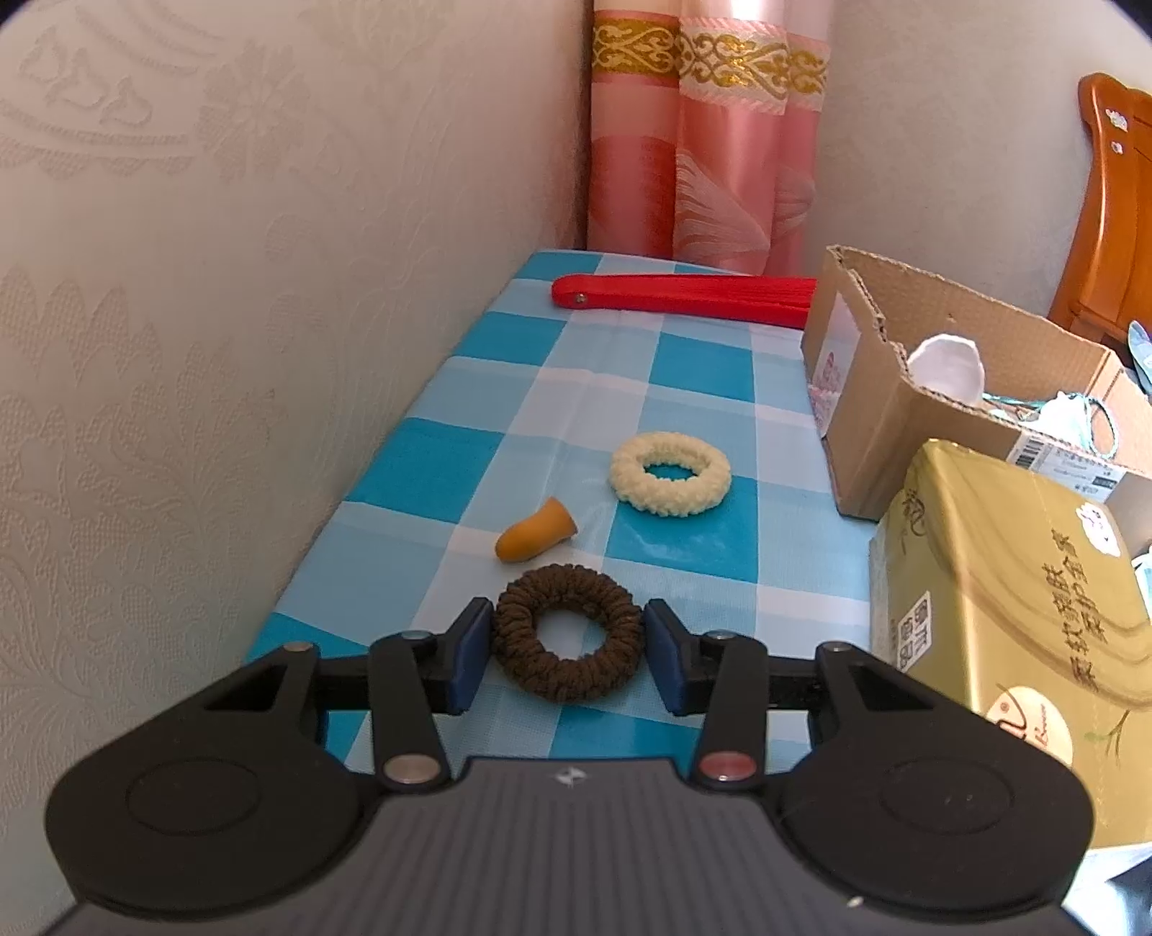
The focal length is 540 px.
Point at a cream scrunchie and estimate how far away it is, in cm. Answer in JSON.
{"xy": [657, 495], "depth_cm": 19.7}
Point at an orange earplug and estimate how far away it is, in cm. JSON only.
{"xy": [549, 524], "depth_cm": 18.2}
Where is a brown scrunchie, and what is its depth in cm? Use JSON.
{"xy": [577, 590], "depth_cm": 15.3}
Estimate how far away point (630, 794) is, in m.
0.06
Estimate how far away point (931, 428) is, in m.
0.15
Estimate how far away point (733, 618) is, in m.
0.17
